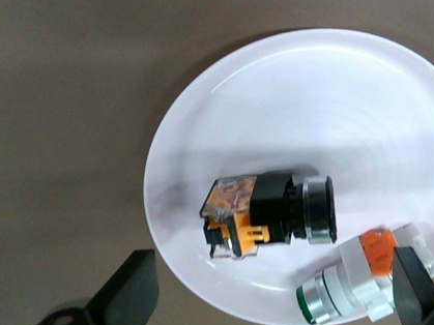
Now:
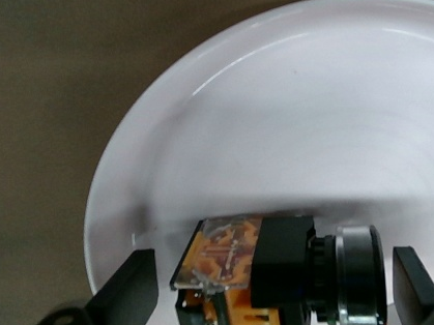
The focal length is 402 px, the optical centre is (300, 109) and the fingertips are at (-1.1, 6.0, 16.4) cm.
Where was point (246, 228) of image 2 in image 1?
[246, 182]
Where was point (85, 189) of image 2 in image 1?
[143, 158]
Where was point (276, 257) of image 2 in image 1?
[265, 196]
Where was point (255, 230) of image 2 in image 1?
[252, 183]
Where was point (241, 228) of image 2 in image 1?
[243, 182]
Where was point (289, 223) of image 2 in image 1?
[274, 177]
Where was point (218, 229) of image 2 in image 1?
[227, 184]
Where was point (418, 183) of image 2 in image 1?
[363, 148]
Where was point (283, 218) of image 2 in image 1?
[270, 175]
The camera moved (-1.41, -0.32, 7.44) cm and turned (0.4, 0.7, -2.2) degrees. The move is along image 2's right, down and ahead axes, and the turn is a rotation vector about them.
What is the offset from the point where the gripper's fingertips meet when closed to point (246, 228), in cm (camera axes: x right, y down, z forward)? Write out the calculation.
In image 1: (246, 182)
Lens distortion: small
Corrected for the turn = (246, 182) rotated by (-0.4, -0.7, 2.2) degrees = (238, 183)
Parallax in y = 183 − 228 = -45 px
Pixels from centre = 183 − 109 = 74 px
Depth = (focal length × move down − pixels from centre × move ahead) / parallax = (402 × (-0.32) − 74 × 7.44) / (-45) = (-128.64 − 550.56) / (-45) = -679.2 / (-45) = 15.1 cm
Right of the camera = (x − centre x) × depth / focal length = (246 − 300) × 15.1 / 402 = -2.0 cm
Down from the camera = (y − centre y) × depth / focal length = (228 − 109) × 15.1 / 402 = 4.5 cm
From the fingertips = (right, down, depth) − fingertips = (-2.0, 4.5, 15.1) − (-1.1, 6.0, 16.4) = (-0.9, -1.5, -1.3) cm
Would the fingertips close on that exact spot? maybe
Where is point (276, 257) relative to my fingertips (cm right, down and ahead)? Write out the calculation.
In image 1: (265, 196)
Lens distortion: small
Corrected for the turn = (265, 196) rotated by (-0.4, -0.7, 2.2) degrees = (257, 198)
Parallax in y = 198 − 257 = -59 px
Pixels from centre = 198 − 109 = 89 px
Depth = (focal length × move down − pixels from centre × move ahead) / parallax = (402 × (-0.32) − 89 × 7.44) / (-59) = (-128.64 − 662.16) / (-59) = -790.8 / (-59) = 13.4 cm
Right of the camera = (x − centre x) × depth / focal length = (276 − 300) × 13.4 / 402 = -0.8 cm
Down from the camera = (y − centre y) × depth / focal length = (257 − 109) × 13.4 / 402 = 4.9 cm
From the fingertips = (right, down, depth) − fingertips = (-0.8, 4.9, 13.4) − (-1.1, 6.0, 16.4) = (0.3, -1.1, -3.0) cm
Would the fingertips close on that exact spot? maybe
